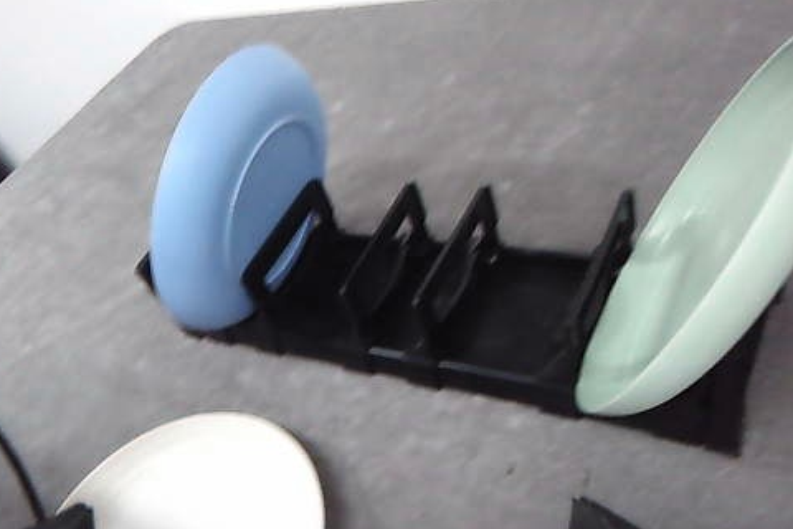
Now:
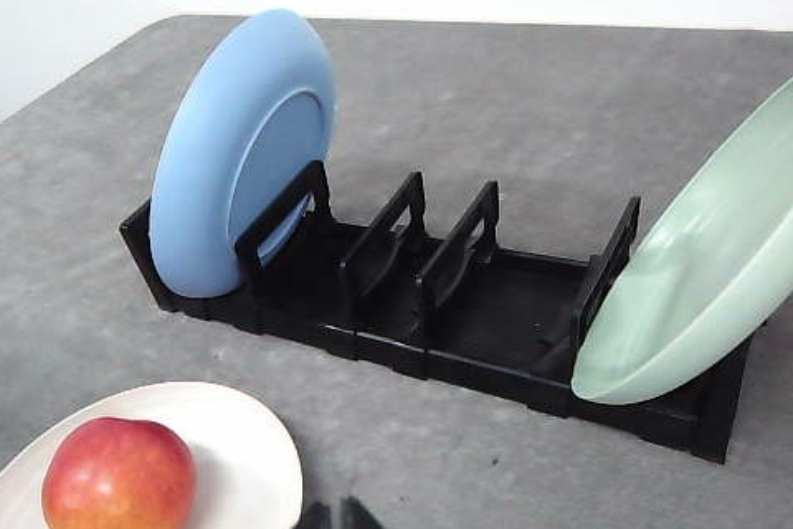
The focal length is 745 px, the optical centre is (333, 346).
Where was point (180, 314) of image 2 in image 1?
[206, 340]
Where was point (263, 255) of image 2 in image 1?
[272, 280]
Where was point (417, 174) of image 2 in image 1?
[410, 186]
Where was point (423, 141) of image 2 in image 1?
[427, 133]
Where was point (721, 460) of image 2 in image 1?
[735, 453]
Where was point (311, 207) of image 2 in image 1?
[317, 223]
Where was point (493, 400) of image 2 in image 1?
[505, 406]
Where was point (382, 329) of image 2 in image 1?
[393, 343]
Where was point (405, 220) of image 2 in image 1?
[407, 229]
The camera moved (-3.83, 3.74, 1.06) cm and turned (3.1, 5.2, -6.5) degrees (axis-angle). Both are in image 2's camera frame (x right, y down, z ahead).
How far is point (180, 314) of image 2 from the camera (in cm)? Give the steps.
In image 1: (206, 340)
Lens distortion: small
Corrected for the turn = (206, 340) rotated by (-3.1, -5.2, 6.5) degrees = (134, 362)
Disparity in y = 362 - 314 = 48 px
Pixels from centre = 362 - 346 = 16 px
Depth = (focal length * move down - pixels from centre * move ahead) / disparity = (745 * 3.74 - 16 * 1.06) / 48 = (2786.3 - 16.96) / 48 = 2769.34 / 48 = 57.7 cm
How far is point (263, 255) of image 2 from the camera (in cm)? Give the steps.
In image 1: (272, 280)
Lens distortion: small
Corrected for the turn = (272, 280) rotated by (-3.1, -5.2, 6.5) degrees = (209, 310)
Disparity in y = 310 - 255 = 55 px
Pixels from centre = 310 - 346 = -36 px
Depth = (focal length * move down - pixels from centre * move ahead) / disparity = (745 * 3.74 - (-36) * 1.06) / 55 = (2786.3 - (-38.16)) / 55 = 2824.46 / 55 = 51.4 cm
